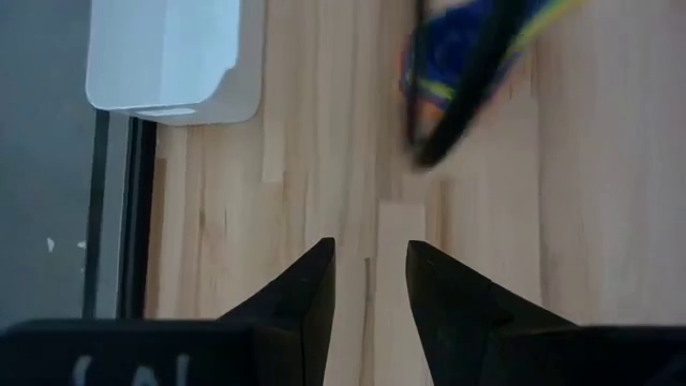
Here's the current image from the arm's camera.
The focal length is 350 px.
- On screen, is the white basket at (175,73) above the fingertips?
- Yes.
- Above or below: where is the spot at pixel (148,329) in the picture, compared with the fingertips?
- Below.
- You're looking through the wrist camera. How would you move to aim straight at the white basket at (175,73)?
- Left: 19.8 cm / up: 5.3 cm.
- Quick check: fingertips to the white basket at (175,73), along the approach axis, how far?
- 30.5 cm.
